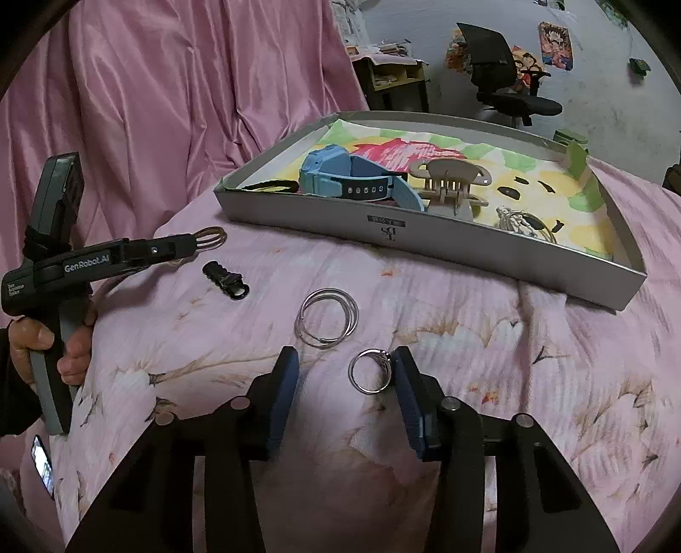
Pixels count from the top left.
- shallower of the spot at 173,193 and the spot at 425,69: the spot at 173,193
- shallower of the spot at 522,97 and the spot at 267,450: the spot at 267,450
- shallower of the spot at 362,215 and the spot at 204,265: the spot at 362,215
